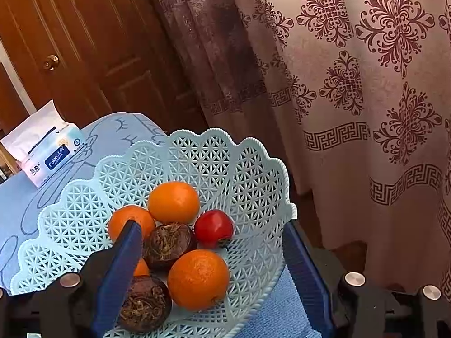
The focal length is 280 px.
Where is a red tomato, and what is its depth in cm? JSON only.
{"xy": [213, 227], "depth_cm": 19.2}
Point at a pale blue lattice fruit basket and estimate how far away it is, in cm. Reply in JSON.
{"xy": [234, 178], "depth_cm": 22.3}
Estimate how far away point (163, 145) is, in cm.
26.3
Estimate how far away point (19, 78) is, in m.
1.10
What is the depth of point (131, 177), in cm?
26.5
